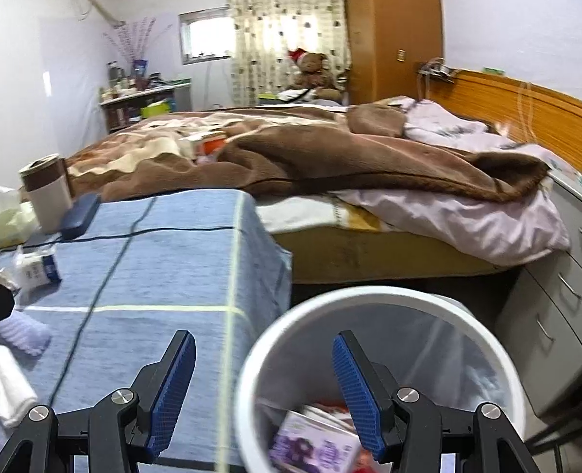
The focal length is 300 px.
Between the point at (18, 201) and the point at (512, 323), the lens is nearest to the point at (18, 201).
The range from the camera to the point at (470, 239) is 0.607 m.
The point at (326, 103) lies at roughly 2.195 m from the camera.
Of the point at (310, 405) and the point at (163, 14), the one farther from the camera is the point at (163, 14).
